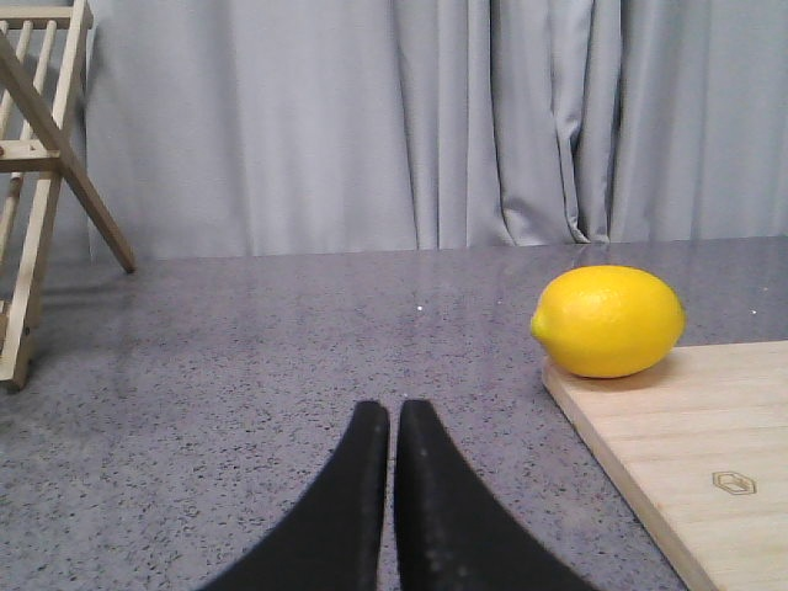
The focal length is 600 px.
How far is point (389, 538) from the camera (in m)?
0.264
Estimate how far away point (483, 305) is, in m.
0.534
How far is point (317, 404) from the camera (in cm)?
37.3
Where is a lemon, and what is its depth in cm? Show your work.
Position in the image: (606, 320)
Edges: (531, 321), (685, 321)
Size in the image = 685 − 531 = 154 px
Actual size ≈ 8.5 cm
Depth = focal length × actual size / size in the image = 600 × 8.5 / 154 = 33.1 cm
